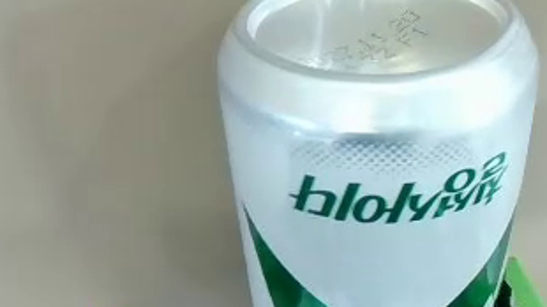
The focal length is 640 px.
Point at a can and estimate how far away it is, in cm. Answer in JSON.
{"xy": [380, 87], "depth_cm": 9.3}
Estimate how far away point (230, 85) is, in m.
0.103
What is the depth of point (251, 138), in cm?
10.2
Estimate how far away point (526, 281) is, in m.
0.131
